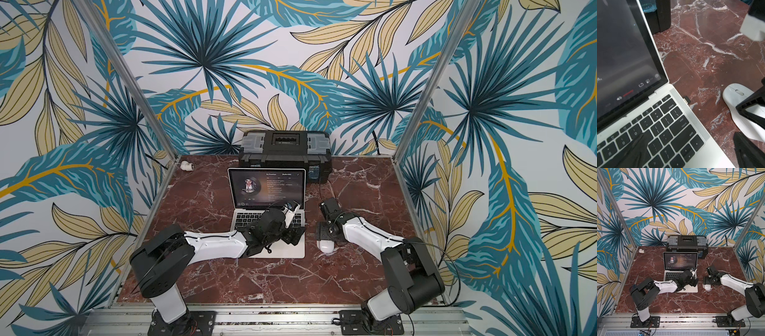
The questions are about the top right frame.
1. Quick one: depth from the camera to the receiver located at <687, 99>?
The receiver located at <687, 99> sits about 18.8 cm away.
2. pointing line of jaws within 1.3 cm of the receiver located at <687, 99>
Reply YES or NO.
NO
